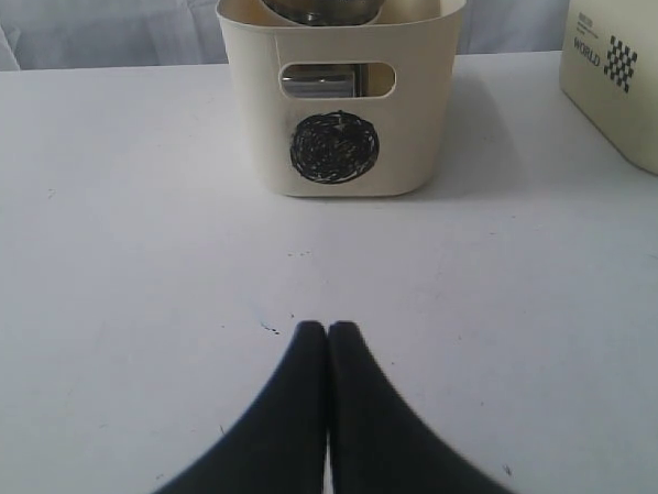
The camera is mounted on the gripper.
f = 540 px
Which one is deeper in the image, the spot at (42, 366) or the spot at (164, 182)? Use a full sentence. In terms of distance to the camera, between the spot at (164, 182) and the spot at (42, 366) the larger belongs to the spot at (164, 182).
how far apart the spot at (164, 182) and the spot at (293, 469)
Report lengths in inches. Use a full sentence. The Euclidean distance from the spot at (164, 182) to the spot at (293, 469) measures 17.1 inches.
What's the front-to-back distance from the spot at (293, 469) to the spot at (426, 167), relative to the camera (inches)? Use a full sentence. The offset in depth of the spot at (426, 167) relative to the spot at (293, 469) is 14.5 inches.
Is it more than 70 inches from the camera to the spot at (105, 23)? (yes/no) no
